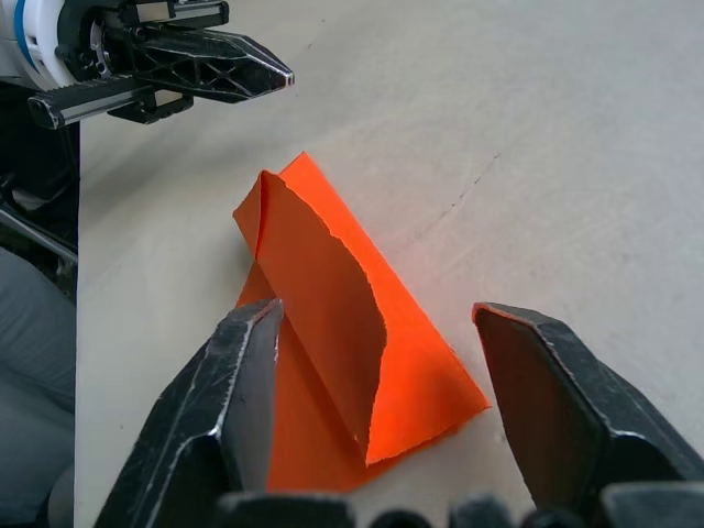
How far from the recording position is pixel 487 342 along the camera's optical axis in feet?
0.353

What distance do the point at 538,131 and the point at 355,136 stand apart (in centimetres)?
8.2

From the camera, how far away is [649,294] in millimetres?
107

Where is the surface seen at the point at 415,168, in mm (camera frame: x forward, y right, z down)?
(171, 25, -37)

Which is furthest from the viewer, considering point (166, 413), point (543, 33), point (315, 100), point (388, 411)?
point (315, 100)

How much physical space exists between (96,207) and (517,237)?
0.923 feet

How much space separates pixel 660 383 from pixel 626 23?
13.4 cm

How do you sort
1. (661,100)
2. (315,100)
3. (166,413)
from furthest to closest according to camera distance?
(315,100), (661,100), (166,413)

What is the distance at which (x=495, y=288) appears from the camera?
5.00 inches

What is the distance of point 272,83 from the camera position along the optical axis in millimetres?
185

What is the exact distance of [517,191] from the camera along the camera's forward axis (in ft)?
0.467

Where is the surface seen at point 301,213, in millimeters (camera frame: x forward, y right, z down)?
(156, -19, -17)

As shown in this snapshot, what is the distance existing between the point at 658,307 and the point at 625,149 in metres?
0.054

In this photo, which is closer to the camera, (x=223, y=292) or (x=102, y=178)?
(x=223, y=292)

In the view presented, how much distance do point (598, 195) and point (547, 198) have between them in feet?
0.048

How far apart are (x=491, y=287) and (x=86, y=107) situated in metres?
0.185

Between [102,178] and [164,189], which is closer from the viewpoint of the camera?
[164,189]

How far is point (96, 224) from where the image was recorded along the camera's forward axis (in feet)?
0.918

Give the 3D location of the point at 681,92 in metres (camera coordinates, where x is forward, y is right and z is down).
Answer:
(0.131, 0.101, -0.052)

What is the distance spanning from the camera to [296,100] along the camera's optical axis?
0.798 ft

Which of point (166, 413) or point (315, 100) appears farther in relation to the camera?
point (315, 100)

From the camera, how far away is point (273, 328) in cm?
9.7

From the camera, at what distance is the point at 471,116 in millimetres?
172
